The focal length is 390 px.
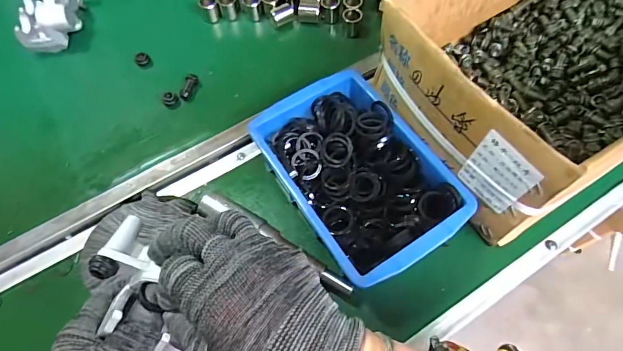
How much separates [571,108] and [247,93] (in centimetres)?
36.3

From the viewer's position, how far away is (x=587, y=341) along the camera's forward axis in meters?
1.031

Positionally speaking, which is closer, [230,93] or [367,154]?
[367,154]

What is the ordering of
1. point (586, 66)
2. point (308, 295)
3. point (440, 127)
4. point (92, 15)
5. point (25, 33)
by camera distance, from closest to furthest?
1. point (308, 295)
2. point (440, 127)
3. point (586, 66)
4. point (25, 33)
5. point (92, 15)

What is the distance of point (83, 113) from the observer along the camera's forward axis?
46.8 centimetres

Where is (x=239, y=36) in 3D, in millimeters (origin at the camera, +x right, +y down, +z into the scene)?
(-102, -196, 552)

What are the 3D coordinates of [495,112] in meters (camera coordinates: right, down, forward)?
(0.136, -0.046, 0.288)

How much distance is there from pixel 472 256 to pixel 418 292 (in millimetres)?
69

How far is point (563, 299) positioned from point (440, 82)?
1.062 metres

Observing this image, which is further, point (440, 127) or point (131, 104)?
point (131, 104)

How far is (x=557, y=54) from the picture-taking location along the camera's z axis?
455 millimetres

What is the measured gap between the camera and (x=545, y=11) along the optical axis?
47.1 cm

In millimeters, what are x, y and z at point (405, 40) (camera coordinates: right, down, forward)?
(82, -117, 340)

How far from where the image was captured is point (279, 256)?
224mm

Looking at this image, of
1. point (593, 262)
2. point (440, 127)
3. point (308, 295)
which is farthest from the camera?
point (593, 262)

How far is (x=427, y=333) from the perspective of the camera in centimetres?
36.2

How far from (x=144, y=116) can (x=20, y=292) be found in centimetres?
22.1

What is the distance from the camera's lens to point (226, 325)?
0.191m

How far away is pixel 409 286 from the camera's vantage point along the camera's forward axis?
381 millimetres

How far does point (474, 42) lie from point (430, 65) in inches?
7.94

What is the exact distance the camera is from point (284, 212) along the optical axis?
42.6cm

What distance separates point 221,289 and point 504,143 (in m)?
0.230
